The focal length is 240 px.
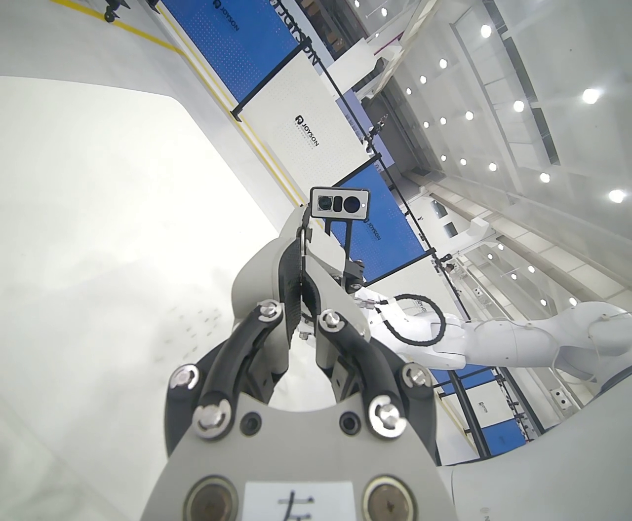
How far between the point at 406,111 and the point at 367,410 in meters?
8.10

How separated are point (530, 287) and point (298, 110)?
5929 millimetres

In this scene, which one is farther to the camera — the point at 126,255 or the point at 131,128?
the point at 131,128

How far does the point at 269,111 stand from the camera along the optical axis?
2631 mm

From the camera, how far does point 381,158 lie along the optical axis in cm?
265.8

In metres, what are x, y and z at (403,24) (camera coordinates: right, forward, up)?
(1.983, 4.568, 4.909)

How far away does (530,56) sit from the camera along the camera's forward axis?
329.7 cm

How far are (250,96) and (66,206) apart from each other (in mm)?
2956

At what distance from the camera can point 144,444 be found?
0.20 m

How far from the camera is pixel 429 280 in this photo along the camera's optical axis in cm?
331.1

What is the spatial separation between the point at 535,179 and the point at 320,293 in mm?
6569

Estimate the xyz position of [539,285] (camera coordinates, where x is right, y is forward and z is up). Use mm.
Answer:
(4713, 4543, -514)

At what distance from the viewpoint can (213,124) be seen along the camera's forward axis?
2189mm

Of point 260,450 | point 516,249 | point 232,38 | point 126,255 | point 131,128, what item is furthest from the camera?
point 516,249

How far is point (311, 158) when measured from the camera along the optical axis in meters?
2.81

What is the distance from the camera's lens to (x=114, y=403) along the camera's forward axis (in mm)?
191

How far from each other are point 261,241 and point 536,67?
5.56 metres

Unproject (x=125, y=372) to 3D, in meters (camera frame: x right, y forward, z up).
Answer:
(-0.168, 0.208, -0.104)

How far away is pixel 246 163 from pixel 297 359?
7.829 ft

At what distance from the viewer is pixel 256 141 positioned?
2933 mm

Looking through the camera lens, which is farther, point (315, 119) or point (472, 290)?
point (472, 290)

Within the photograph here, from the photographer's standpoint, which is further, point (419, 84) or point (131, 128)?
point (419, 84)

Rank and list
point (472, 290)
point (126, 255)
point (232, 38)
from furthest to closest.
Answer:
point (472, 290), point (232, 38), point (126, 255)
